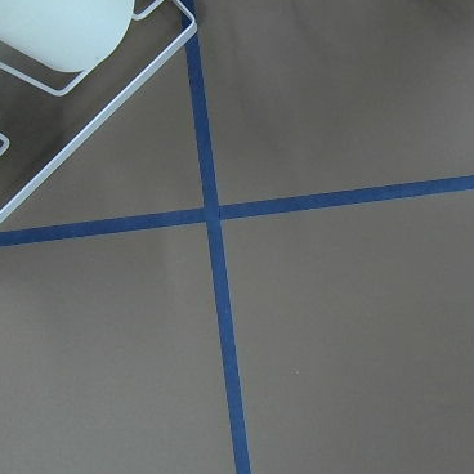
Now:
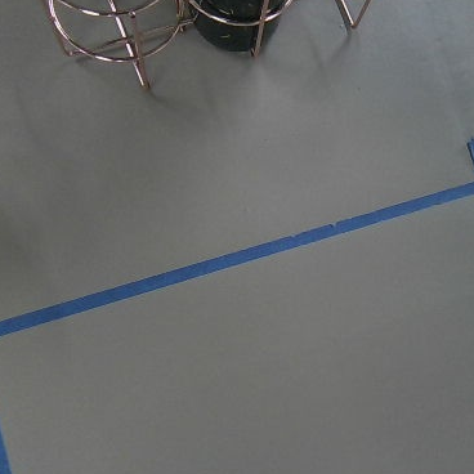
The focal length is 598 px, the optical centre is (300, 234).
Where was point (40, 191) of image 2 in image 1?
[296, 78]
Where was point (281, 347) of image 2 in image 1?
out of view
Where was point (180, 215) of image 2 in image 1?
[431, 126]
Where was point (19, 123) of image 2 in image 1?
[285, 2]
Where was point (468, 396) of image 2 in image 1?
out of view
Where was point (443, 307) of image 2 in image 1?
out of view
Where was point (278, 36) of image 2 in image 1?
out of view
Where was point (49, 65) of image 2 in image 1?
out of view
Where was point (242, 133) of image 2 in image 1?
out of view
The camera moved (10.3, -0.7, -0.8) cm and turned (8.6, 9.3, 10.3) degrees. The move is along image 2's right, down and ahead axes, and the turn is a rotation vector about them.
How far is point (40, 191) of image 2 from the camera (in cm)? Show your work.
Match in image 1: (296, 78)
Lens distortion: small
With the camera's turn undone = (296, 78) rotated by (-8.6, -9.3, -10.3) degrees = (180, 181)
Shift in x = 180 - 40 = 140 px
Pixels from centre = 180 - 300 = -120 px
Depth = (focal length * move right - pixels from centre * move ahead) / shift = (598 * 10.3 - (-120) * (-0.8)) / 140 = (6159.4 - 96) / 140 = 6063.4 / 140 = 43.3 cm
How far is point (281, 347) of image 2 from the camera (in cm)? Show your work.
Match in image 1: out of view, so can't triangulate
Depth: about 44.4 cm
